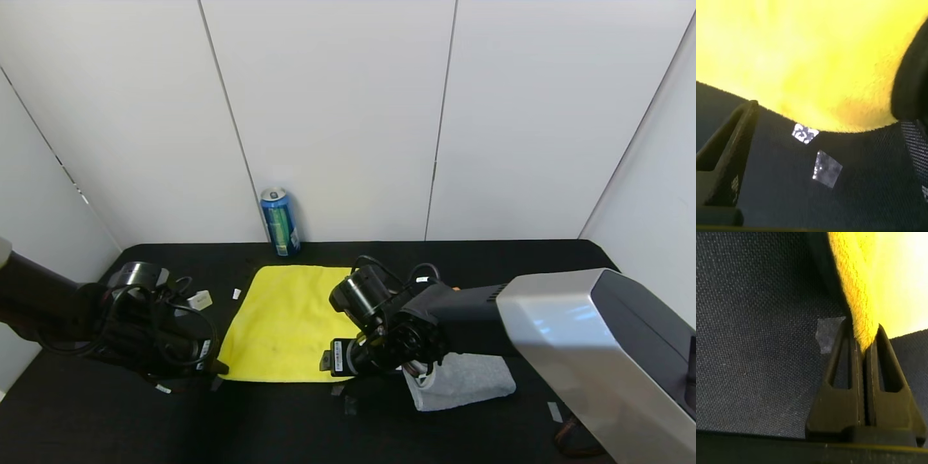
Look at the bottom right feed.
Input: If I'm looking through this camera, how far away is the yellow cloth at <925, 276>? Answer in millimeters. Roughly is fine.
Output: 119
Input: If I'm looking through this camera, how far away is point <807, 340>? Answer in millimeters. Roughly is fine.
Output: 133
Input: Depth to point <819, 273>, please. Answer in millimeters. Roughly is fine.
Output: 115
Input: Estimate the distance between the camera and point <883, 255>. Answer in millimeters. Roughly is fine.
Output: 110
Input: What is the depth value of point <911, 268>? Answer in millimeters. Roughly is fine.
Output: 116
